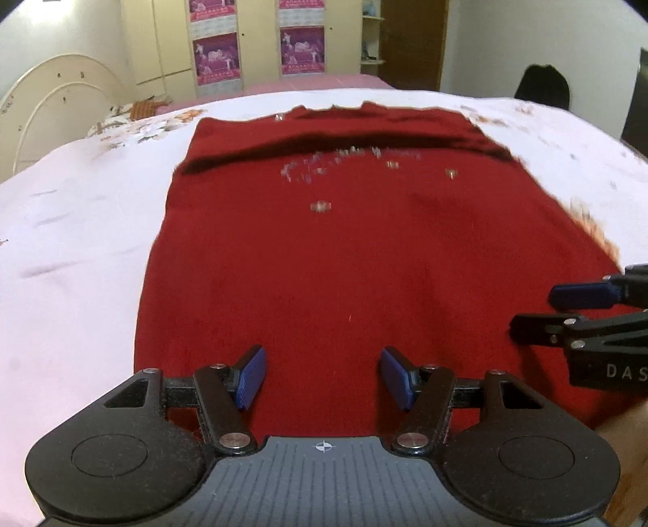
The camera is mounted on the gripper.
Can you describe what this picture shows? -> A dark red garment with small shiny decorations is spread out on a pale bed, with black gripper parts in the foreground and cupboards and a wall behind.
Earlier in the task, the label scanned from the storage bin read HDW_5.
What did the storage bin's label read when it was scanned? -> HDW_5
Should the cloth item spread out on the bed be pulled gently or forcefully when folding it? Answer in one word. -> Gently
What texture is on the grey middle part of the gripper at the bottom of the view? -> Fine parallel ridges
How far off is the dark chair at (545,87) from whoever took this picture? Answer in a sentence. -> Seen from the camera, the dark chair at (545,87) lies at a depth of 1546 millimetres.
